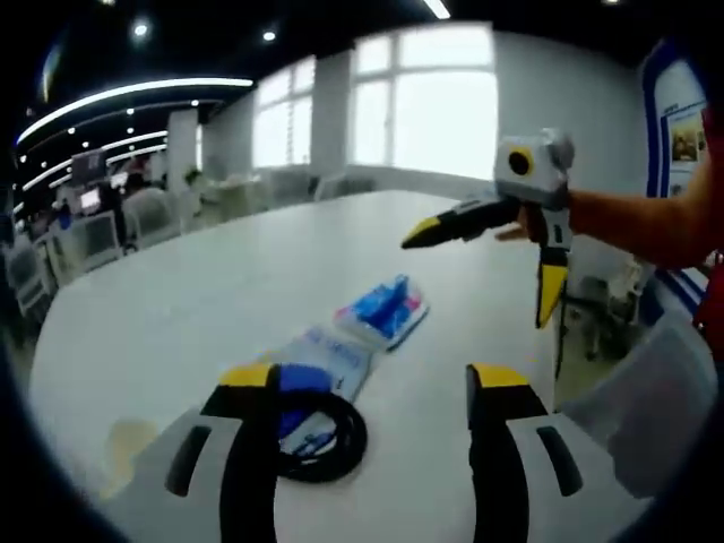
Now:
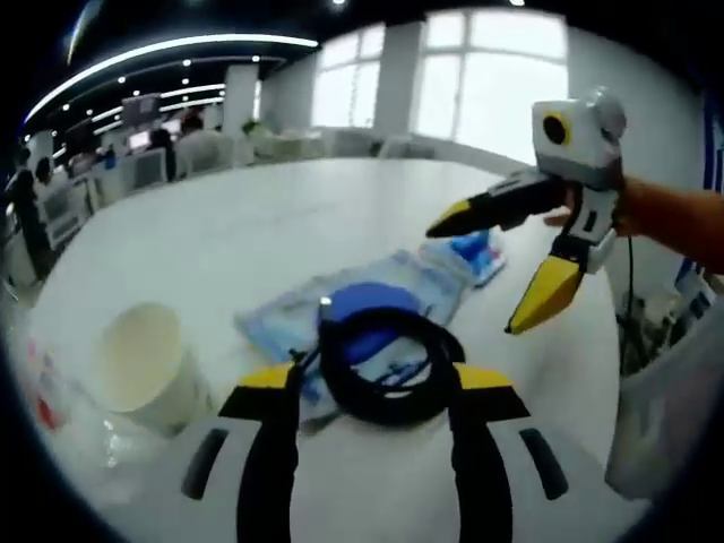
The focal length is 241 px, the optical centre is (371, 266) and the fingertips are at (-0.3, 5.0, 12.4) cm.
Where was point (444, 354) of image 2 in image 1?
[350, 424]
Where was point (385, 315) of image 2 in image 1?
[300, 396]
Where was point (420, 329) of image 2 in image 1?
[329, 406]
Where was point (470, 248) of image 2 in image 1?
[385, 307]
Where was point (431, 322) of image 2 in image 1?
[340, 398]
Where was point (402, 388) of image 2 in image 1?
[315, 456]
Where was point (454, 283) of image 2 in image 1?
[362, 355]
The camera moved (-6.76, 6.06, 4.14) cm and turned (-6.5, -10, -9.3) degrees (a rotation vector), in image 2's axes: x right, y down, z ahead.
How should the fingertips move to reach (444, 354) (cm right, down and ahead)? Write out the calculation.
In image 1: (350, 424)
Lens distortion: too large to triangulate
Depth ~ 17.3 cm
Right of the camera ~ 5.7 cm
Down from the camera ~ 6.9 cm
From the fingertips = (right, down, depth) - fingertips = (5.7, 6.9, 17.3) - (-0.3, 5.0, 12.4) = (6.0, 1.9, 4.9) cm
Between the fingers? no
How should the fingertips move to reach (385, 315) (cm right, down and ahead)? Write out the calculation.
In image 1: (300, 396)
Lens distortion: too large to triangulate
Depth ~ 20.5 cm
Right of the camera = (x - centre x) * depth / focal length = (385 - 371) * 20.5 / 241 = 1.2 cm
Down from the camera = (y - centre y) * depth / focal length = (315 - 266) * 20.5 / 241 = 4.2 cm
From the fingertips = (right, down, depth) - fingertips = (1.2, 4.2, 20.5) - (-0.3, 5.0, 12.4) = (1.5, -0.8, 8.1) cm
Between the fingers? no
